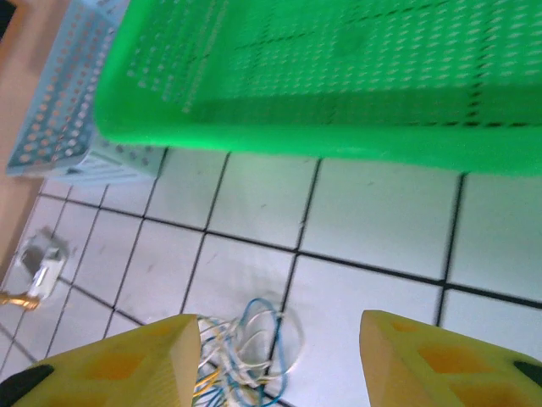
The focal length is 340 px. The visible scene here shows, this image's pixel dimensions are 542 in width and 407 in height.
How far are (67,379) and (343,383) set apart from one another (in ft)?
0.595

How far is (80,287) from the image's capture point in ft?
1.301

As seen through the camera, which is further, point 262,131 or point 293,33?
point 293,33

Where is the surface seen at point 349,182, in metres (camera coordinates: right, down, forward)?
(0.056, -0.017, 0.240)

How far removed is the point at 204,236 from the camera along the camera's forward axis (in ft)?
1.003

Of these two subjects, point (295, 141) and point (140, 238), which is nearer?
point (295, 141)

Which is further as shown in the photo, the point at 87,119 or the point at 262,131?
the point at 87,119

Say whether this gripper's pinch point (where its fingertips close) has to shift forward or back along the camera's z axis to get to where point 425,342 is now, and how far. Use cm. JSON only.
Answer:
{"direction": "back", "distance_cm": 2.2}

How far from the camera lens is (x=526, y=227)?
175 millimetres

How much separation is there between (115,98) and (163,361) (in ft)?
0.925

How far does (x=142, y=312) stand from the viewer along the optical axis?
1.057 feet

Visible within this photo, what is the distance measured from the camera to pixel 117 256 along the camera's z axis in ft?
1.223

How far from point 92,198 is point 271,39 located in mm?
305

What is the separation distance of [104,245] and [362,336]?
0.375 meters

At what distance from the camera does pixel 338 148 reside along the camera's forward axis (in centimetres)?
14.0

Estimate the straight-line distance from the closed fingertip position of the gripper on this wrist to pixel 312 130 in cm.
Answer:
9.0

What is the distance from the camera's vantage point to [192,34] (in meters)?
0.337

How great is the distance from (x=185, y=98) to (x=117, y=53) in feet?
0.238

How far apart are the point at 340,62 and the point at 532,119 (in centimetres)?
14.1

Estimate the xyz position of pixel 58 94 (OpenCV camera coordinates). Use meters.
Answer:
(-0.296, -0.157, 0.461)

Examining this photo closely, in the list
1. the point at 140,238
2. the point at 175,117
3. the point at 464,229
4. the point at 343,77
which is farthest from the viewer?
the point at 140,238

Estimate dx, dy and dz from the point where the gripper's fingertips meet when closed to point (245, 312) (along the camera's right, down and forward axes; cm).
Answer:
(-2.2, 4.6, 16.4)

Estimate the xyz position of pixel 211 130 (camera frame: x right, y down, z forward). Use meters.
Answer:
(-0.033, -0.043, 0.188)

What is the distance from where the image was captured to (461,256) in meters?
0.188

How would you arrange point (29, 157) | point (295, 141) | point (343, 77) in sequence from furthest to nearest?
point (29, 157) > point (343, 77) > point (295, 141)

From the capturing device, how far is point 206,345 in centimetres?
26.9

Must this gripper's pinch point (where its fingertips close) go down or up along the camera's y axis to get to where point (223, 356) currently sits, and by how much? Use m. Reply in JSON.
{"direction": "down", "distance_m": 0.077}
